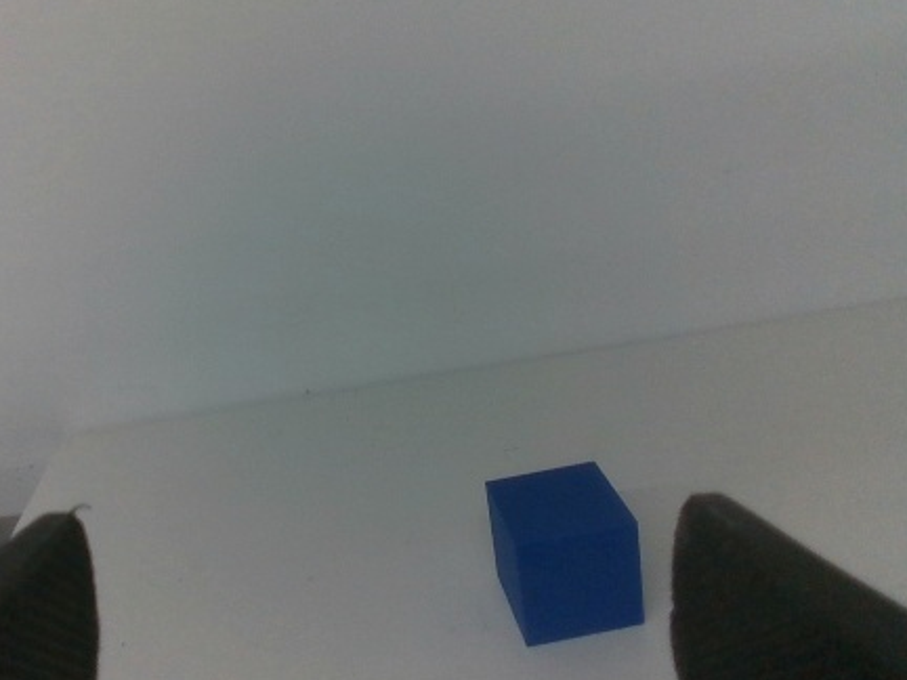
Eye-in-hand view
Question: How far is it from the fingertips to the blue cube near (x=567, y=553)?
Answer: Something like 27 centimetres.

